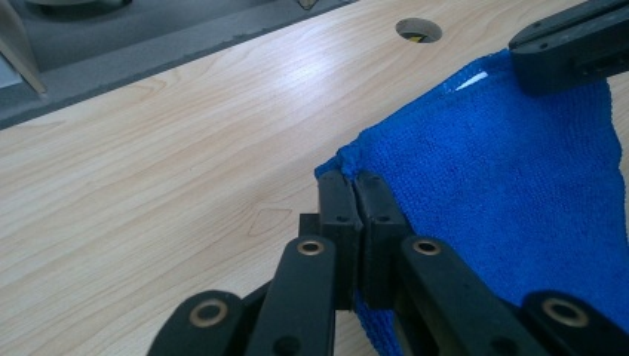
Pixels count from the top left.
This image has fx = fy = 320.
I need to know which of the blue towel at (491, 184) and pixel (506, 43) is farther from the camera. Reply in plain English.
In this photo, of the blue towel at (491, 184) and pixel (506, 43), the more distant one is pixel (506, 43).
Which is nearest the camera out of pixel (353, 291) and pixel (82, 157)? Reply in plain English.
Looking at pixel (353, 291) and pixel (82, 157), the camera sits closer to pixel (353, 291).
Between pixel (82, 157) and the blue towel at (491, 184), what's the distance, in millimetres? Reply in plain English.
As the crow flies, pixel (82, 157) to the blue towel at (491, 184) is 259 mm.
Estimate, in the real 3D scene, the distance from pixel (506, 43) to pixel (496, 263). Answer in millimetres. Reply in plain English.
The distance from pixel (506, 43) to pixel (496, 263) is 296 mm.
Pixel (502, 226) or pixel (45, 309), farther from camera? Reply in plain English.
For pixel (502, 226) versus pixel (45, 309), the deeper object is pixel (45, 309).
